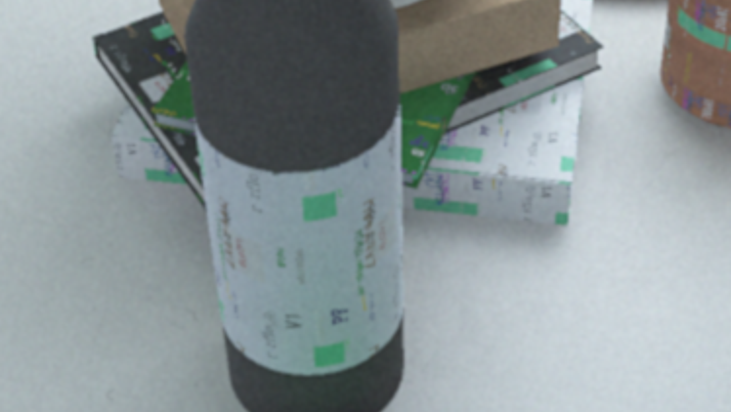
Question: does the camera sit more than 100 centimetres from the bottle near x=296, y=106
Answer: No

Question: does the camera sit more than 32 centimetres from the spot at pixel x=702, y=84
Answer: Yes

Question: does the camera sit more than 44 centimetres from the spot at pixel x=442, y=69
Answer: Yes

Question: does the camera sit more than 200 centimetres from the spot at pixel x=98, y=229
Answer: No

